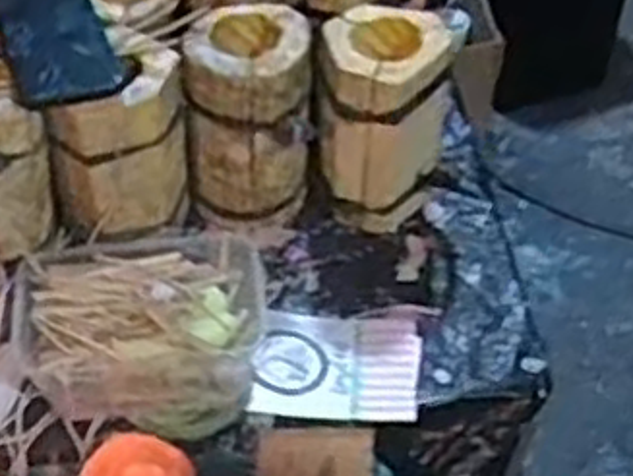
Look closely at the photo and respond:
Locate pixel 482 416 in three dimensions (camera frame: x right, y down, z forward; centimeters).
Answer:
(11.8, 12.7, 85.3)

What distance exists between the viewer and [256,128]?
0.861 metres

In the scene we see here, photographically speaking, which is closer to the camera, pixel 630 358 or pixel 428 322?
pixel 428 322

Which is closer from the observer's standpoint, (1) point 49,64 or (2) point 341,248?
(1) point 49,64

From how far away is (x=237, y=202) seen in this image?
92.1cm

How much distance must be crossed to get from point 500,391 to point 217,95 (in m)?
0.288

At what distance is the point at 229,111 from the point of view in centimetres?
85.3

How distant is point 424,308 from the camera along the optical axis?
0.901m

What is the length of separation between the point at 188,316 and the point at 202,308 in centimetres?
1.3

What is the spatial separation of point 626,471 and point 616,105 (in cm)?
78.4

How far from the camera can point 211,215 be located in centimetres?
94.0

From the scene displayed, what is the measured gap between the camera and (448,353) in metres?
0.872

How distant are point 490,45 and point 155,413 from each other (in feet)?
3.205

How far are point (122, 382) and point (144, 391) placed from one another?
1.7cm

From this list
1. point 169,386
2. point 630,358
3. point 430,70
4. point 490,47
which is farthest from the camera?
point 630,358

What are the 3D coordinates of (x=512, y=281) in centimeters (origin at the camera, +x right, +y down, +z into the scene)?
(14.6, 3.4, 91.7)

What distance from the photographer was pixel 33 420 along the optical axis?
0.793 meters

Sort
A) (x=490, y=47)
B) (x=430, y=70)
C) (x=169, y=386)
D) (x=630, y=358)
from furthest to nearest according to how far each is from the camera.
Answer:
(x=630, y=358) → (x=490, y=47) → (x=430, y=70) → (x=169, y=386)

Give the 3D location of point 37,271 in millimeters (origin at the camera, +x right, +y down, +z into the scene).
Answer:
(-191, 23, 808)

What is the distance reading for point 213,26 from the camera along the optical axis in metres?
0.881

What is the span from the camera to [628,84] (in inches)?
87.85

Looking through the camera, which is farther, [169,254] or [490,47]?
[490,47]

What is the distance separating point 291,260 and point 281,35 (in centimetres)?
17.1
